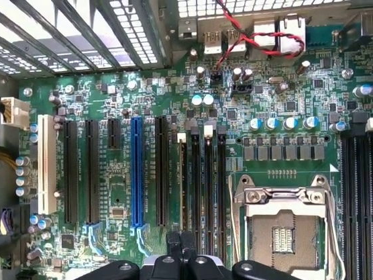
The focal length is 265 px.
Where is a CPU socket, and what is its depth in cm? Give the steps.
Pixel: (282, 234)
Edge pixels: (234, 229), (328, 229)
Apparent size = 328 - 234 = 94 px
Physical size ≈ 6.9 cm
Distance from the camera = focal length × physical size / apparent size = 265 × 6.9 / 94 = 19.5 cm
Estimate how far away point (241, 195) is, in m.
0.21
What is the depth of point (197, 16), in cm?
18.4
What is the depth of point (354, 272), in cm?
19.6
